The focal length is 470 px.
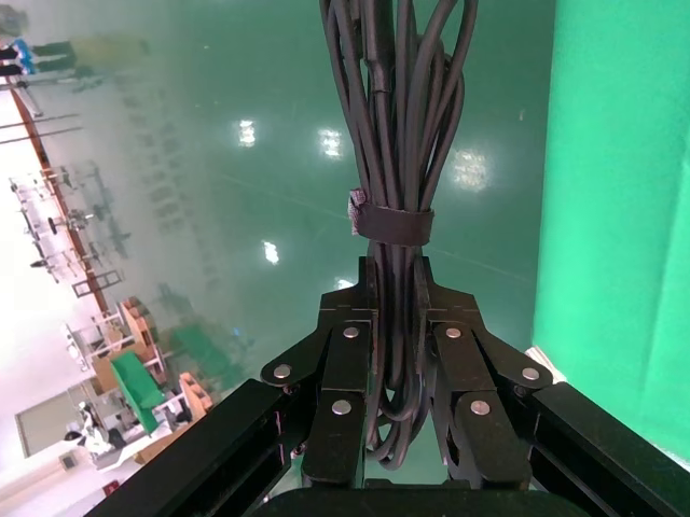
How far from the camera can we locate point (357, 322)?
0.427 ft

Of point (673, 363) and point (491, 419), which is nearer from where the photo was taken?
point (491, 419)

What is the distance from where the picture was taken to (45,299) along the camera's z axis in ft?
15.63

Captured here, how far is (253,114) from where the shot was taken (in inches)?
31.71

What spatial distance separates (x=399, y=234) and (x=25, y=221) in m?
5.28

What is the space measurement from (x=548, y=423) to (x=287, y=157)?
71.8cm

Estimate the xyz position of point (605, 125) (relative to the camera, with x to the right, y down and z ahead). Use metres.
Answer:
(0.215, -0.110, 0.376)

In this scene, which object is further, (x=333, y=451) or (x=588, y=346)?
(x=588, y=346)

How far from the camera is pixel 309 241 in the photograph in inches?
32.33

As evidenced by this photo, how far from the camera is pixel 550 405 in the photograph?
0.316 feet

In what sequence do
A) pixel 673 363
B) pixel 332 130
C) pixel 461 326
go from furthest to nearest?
pixel 332 130, pixel 673 363, pixel 461 326

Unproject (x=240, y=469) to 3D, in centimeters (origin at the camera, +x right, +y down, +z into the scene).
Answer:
(-2.1, 4.2, 9.3)

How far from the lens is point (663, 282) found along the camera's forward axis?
1.273ft

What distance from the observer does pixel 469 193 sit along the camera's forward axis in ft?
1.66

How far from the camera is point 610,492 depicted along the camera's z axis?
0.272 ft

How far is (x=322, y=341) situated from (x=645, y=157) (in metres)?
0.36

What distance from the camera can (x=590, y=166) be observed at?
1.303 ft

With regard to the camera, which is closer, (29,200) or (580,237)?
(580,237)

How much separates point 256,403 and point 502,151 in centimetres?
41.8

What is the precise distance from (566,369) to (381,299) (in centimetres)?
43.0

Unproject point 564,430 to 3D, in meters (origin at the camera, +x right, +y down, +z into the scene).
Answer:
(0.045, 0.035, 0.092)

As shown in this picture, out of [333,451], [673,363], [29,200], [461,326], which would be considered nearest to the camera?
[333,451]

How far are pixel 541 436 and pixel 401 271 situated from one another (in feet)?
0.21
